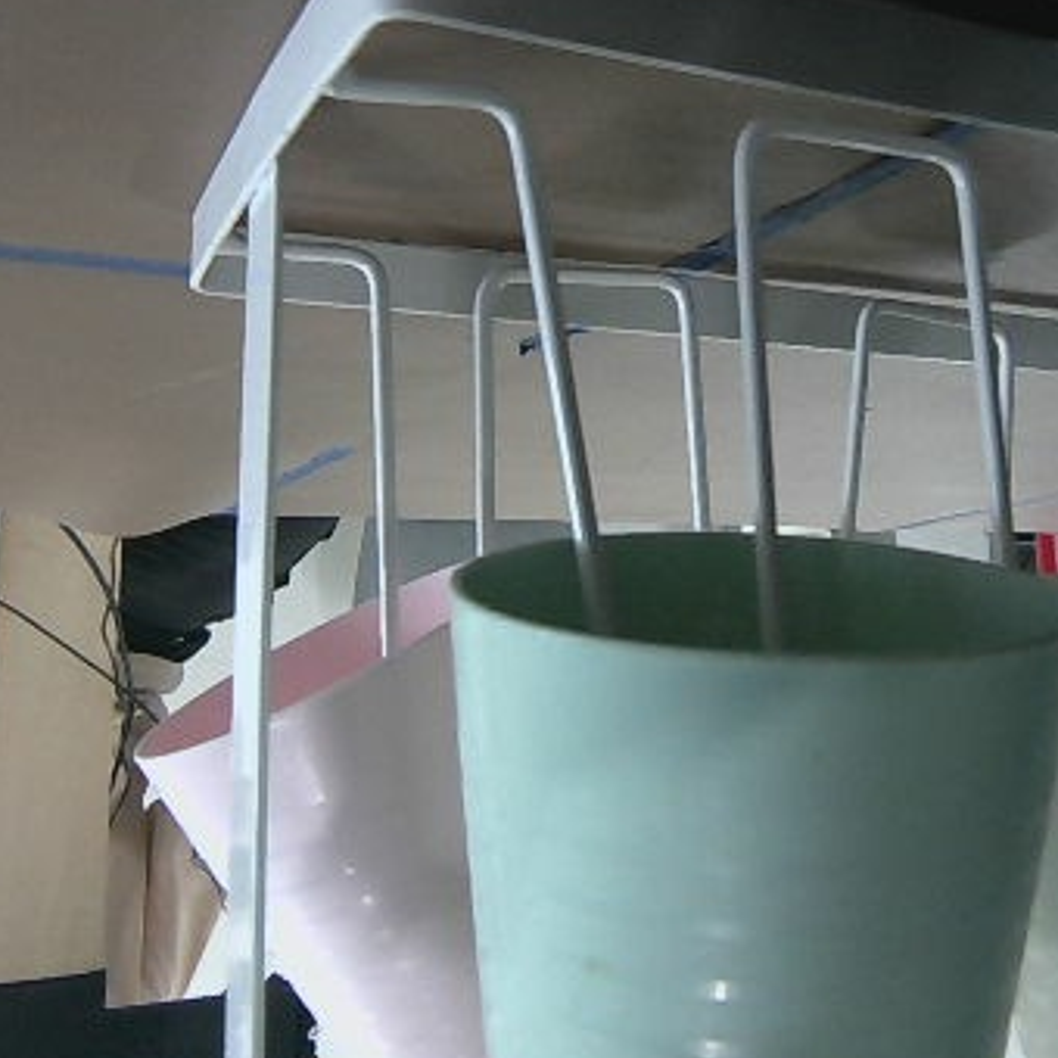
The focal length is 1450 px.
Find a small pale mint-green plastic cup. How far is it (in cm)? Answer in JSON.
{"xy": [754, 863], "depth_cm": 14.4}
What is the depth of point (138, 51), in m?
0.205
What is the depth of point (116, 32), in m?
0.199
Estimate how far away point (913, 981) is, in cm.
15.0
